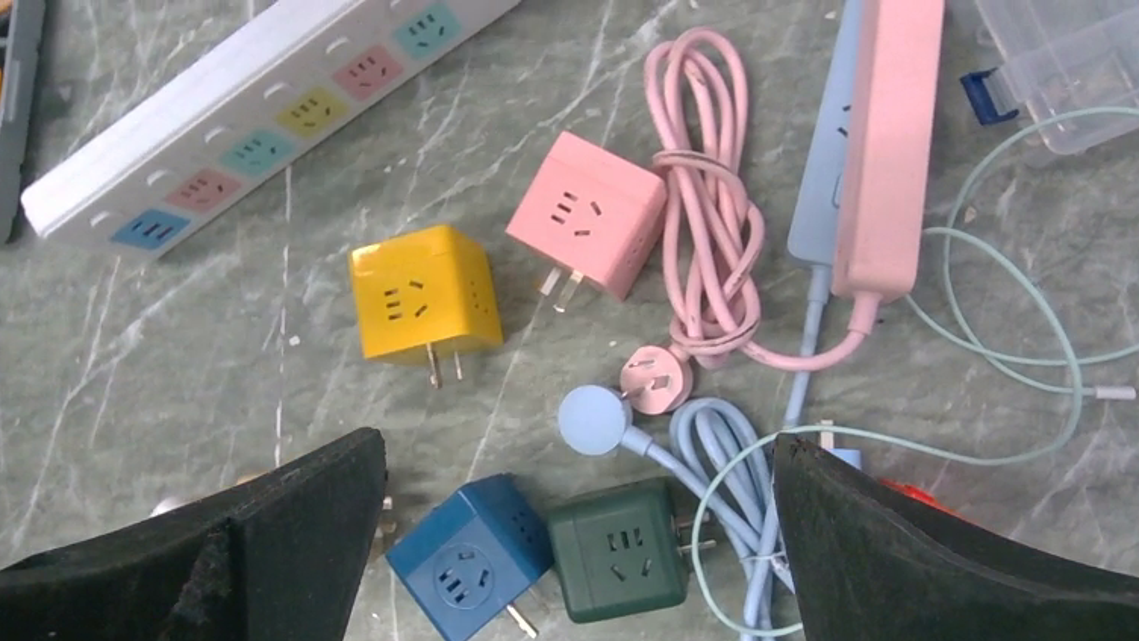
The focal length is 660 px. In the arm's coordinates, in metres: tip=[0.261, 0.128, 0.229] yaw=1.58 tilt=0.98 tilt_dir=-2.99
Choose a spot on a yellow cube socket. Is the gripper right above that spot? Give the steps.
Yellow cube socket: pixel (421, 273)
Going straight down, the gripper lands at: (674, 432)
Error right in the picture ≈ -0.122 m
Error up in the picture ≈ 0.080 m
Picture right, in the arm's axes = (cos(yaw), sin(yaw)) = (cos(1.58), sin(1.58)) = (-0.009, 1.000)
Picture up, in the arm's axes = (-sin(yaw), cos(yaw)) = (-1.000, -0.009)
Move = error right × picture right + error up × picture up = -0.122 × (-0.009, 1.000) + 0.080 × (-1.000, -0.009) = (-0.079, -0.123) m
Goal = tip + move = (0.261, 0.128) + (-0.079, -0.123) = (0.182, 0.005) m
Length of the move = √((-0.079)² + (-0.123)²) = 0.146 m
Lined up (within 0.02 m)? 0.146 ≥ 0.02, so no
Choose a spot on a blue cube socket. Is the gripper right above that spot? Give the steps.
Blue cube socket: pixel (470, 559)
Going straight down, the gripper lands at: (674, 432)
Error right in the picture ≈ -0.095 m
Error up in the picture ≈ -0.061 m
Picture right, in the arm's axes = (cos(yaw), sin(yaw)) = (cos(1.58), sin(1.58)) = (-0.009, 1.000)
Picture up, in the arm's axes = (-sin(yaw), cos(yaw)) = (-1.000, -0.009)
Move = error right × picture right + error up × picture up = -0.095 × (-0.009, 1.000) + (-0.061) × (-1.000, -0.009) = (0.062, -0.094) m
Goal = tip + move = (0.261, 0.128) + (0.062, -0.094) = (0.323, 0.034) m
Length of the move = √(0.062² + (-0.094)²) = 0.113 m
Lined up (within 0.02 m)? 0.113 ≥ 0.02, so no
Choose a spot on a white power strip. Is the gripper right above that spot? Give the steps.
White power strip: pixel (323, 53)
Going straight down, the gripper lands at: (674, 432)
Error right in the picture ≈ -0.178 m
Error up in the picture ≈ 0.201 m
Picture right, in the arm's axes = (cos(yaw), sin(yaw)) = (cos(1.58), sin(1.58)) = (-0.009, 1.000)
Picture up, in the arm's axes = (-sin(yaw), cos(yaw)) = (-1.000, -0.009)
Move = error right × picture right + error up × picture up = -0.178 × (-0.009, 1.000) + 0.201 × (-1.000, -0.009) = (-0.199, -0.180) m
Goal = tip + move = (0.261, 0.128) + (-0.199, -0.180) = (0.062, -0.052) m
Length of the move = √((-0.199)² + (-0.180)²) = 0.268 m
Lined up (within 0.02 m)? 0.268 ≥ 0.02, so no
